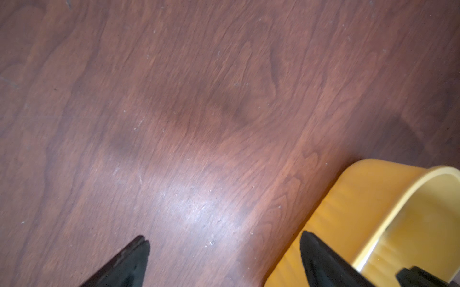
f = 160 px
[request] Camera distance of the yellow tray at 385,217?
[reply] around 5.0 inches
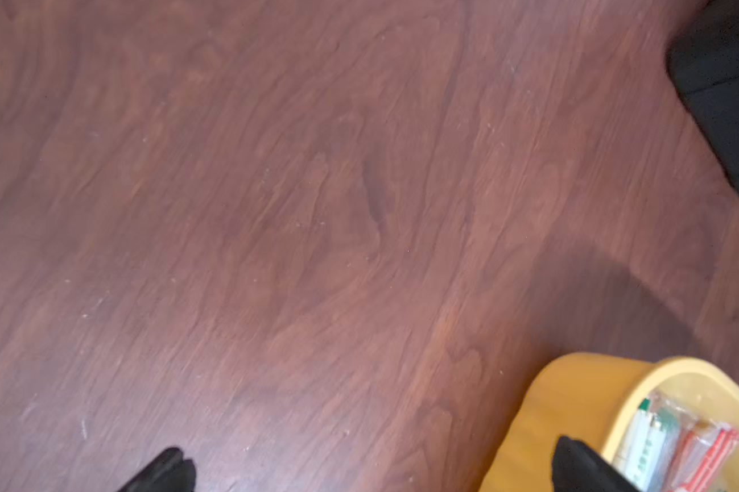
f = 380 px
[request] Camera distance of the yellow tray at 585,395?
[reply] around 7.1 inches
